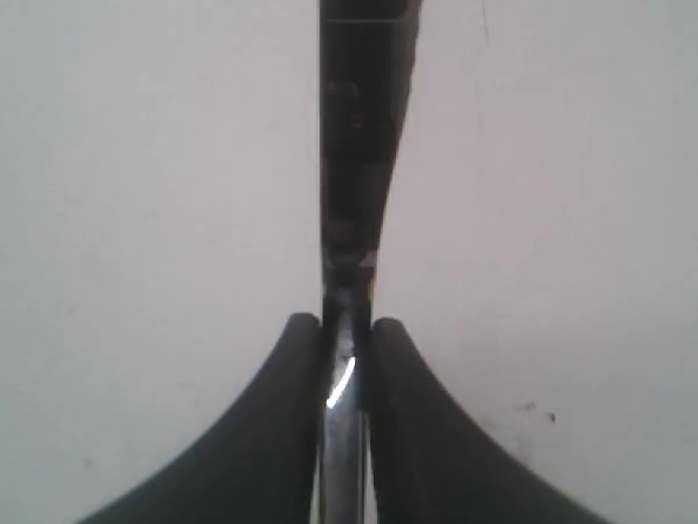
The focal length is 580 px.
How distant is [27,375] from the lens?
180 mm

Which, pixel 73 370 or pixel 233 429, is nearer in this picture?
pixel 233 429

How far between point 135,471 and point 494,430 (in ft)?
0.367

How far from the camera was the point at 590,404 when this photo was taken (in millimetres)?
176

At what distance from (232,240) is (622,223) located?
0.364ft

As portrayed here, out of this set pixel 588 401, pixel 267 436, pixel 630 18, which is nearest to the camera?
pixel 267 436

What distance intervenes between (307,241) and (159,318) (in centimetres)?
5.1

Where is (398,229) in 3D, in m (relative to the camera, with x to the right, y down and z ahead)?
(0.014, -0.009, 0.166)

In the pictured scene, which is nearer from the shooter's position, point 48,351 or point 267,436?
point 267,436

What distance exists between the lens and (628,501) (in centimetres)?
18.2

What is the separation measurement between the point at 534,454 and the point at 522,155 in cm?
9.0

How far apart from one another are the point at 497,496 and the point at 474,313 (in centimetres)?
10.2

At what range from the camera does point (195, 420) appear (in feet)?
0.595

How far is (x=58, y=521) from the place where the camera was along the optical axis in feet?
0.620

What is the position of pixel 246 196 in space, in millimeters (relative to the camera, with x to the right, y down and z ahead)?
(-30, -19, 166)

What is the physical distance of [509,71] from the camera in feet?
0.511

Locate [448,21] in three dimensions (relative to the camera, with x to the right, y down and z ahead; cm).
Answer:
(2.7, -6.4, 15.3)

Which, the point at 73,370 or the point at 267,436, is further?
the point at 73,370

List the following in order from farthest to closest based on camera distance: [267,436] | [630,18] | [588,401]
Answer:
[588,401] > [630,18] > [267,436]

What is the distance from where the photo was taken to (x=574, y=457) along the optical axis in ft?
0.589

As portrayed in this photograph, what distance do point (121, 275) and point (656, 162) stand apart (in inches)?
6.11

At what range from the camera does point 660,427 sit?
17.7cm

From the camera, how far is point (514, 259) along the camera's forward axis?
0.549 feet
